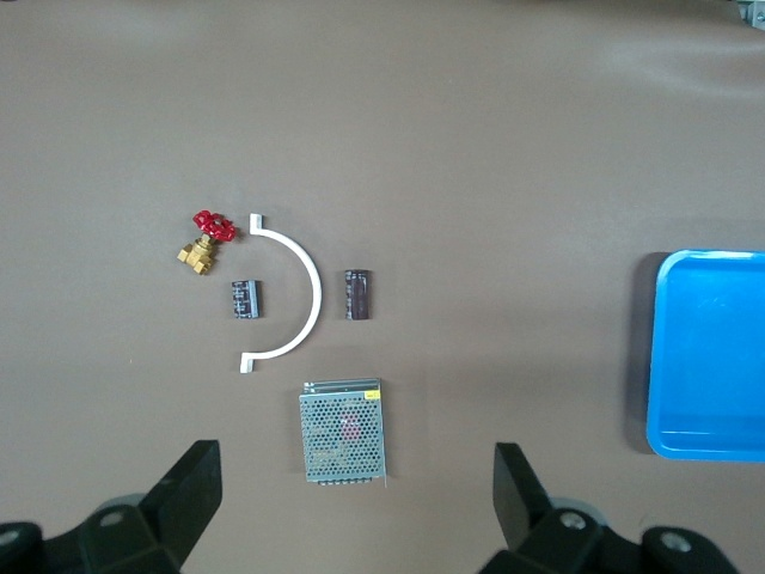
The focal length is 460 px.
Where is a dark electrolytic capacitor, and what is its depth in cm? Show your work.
Position in the image: (356, 278)
Endpoints: (357, 269), (357, 319)
Size in the image = 319 - 269 = 50 px
Real size ≈ 6.1 cm
Distance = focal length * real size / size in the image = 460 * 6.1 / 50 = 56.1 cm
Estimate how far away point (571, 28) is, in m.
0.58
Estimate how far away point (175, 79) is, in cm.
57.7
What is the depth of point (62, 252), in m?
0.59
